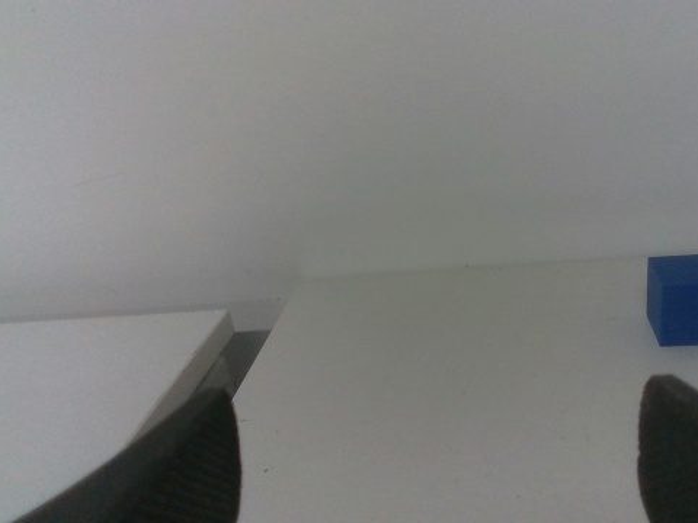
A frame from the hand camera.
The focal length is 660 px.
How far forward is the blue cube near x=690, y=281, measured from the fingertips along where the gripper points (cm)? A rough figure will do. 33
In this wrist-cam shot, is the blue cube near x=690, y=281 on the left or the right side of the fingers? right
